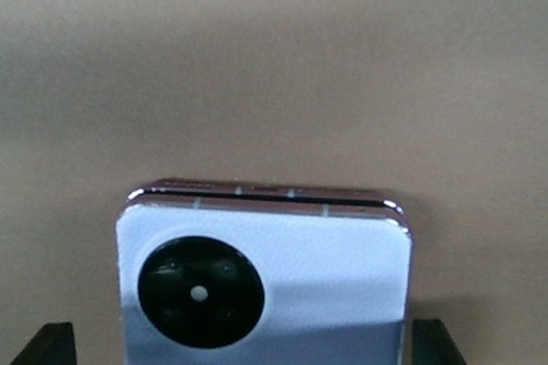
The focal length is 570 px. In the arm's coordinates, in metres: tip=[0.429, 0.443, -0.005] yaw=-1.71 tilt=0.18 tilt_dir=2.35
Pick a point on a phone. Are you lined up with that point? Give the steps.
Phone: at (262, 345)
Where the gripper would land: (245, 331)
Offset right in the picture ≈ 0.008 m
Offset up in the picture ≈ 0.010 m, ignoring height (the point only appears below the landing spot because of the viewpoint)
Picture right, in the arm's axes = (cos(yaw), sin(yaw)) = (cos(-1.71), sin(-1.71)) = (-0.139, -0.990)
Picture up, in the arm's axes = (-sin(yaw), cos(yaw)) = (0.990, -0.139)
Move = offset right * picture right + offset up * picture up = 0.008 * (-0.139, -0.990) + 0.010 * (0.990, -0.139) = (0.009, -0.009) m
Goal = tip + move = (0.429, 0.443) + (0.009, -0.009) = (0.438, 0.434) m
Distance to move = sqrt(0.009^2 + (-0.009)^2) = 0.013 m
Lined up (within 0.02 m)? 0.013 < 0.02, so yes
